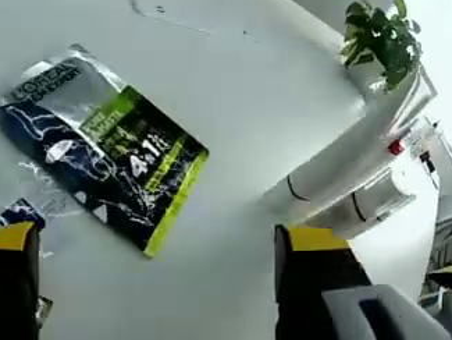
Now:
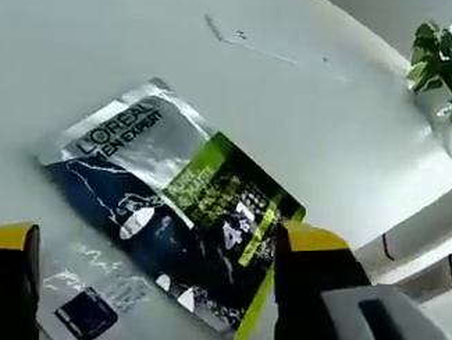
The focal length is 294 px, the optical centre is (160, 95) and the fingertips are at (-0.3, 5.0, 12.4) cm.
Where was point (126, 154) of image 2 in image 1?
[50, 100]
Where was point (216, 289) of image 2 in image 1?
[127, 206]
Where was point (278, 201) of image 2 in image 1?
[182, 142]
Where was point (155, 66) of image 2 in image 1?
[79, 34]
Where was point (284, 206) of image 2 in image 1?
[188, 147]
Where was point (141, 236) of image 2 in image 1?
[62, 161]
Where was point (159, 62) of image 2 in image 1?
[84, 32]
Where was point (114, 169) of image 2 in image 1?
[41, 111]
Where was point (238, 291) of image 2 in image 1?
[146, 211]
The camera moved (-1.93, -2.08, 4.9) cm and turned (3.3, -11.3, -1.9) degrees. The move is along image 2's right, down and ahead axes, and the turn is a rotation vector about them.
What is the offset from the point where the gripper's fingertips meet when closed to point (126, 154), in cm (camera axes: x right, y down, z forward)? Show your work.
Same point in image 1: (50, 100)
Lens distortion: small
Corrected for the turn = (50, 100) rotated by (-3.3, 11.3, 1.9) degrees = (112, 114)
Shift in y = 114 − 154 = -40 px
Pixels from centre = 114 − 95 = 19 px
Depth = (focal length × move down − pixels from centre × move ahead) ÷ shift = (294 × (-2.08) − 19 × 4.9) ÷ (-40) = (-611.52 − 93.1) ÷ (-40) = -704.62 ÷ (-40) = 17.6 cm
Right of the camera = (x − centre x) × depth ÷ focal length = (126 − 160) × 17.6 ÷ 294 = -2.0 cm
Down from the camera = (y − centre y) × depth ÷ focal length = (154 − 95) × 17.6 ÷ 294 = 3.5 cm
From the fingertips = (right, down, depth) − fingertips = (-2.0, 3.5, 17.6) − (-0.3, 5.0, 12.4) = (-1.7, -1.5, 5.2) cm
If I closed now, would that point be between the fingertips? no
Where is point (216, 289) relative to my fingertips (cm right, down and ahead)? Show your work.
Same point in image 1: (127, 206)
Lens distortion: too large to triangulate
Depth ≈ 13.2 cm
Right of the camera ≈ 3.0 cm
Down from the camera ≈ 10.5 cm
From the fingertips = (right, down, depth) − fingertips = (3.0, 10.5, 13.2) − (-0.3, 5.0, 12.4) = (3.3, 5.5, 0.8) cm
If I closed now, would that point be between the fingertips? no
